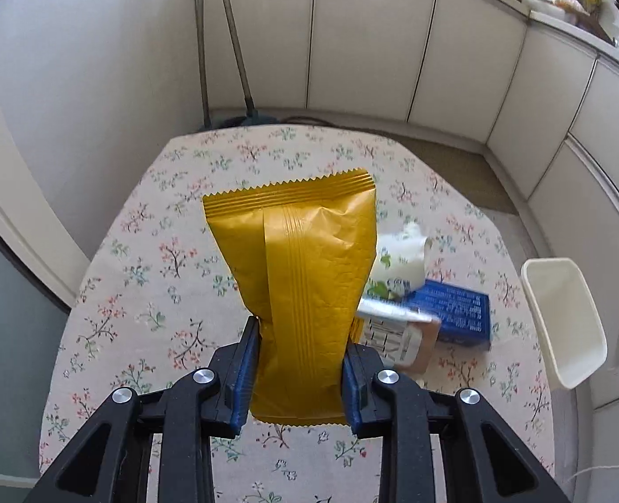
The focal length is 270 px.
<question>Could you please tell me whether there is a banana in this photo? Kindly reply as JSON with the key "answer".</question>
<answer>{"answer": "no"}</answer>
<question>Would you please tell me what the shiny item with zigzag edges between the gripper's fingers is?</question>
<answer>It is a sealed yellow packet with crimped ends.</answer>
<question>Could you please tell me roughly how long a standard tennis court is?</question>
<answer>A standard tennis court is about 23.77 metres long.</answer>
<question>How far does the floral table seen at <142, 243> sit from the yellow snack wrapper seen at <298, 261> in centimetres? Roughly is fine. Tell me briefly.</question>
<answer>approx 30 centimetres</answer>
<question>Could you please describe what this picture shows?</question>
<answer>A black two-fingered gripper holds a shiny packet above a flower-patterned surface with a few other items on it, with pale cabinets around the room.</answer>
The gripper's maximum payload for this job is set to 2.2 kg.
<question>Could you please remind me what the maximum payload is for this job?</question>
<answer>2.2 kg</answer>
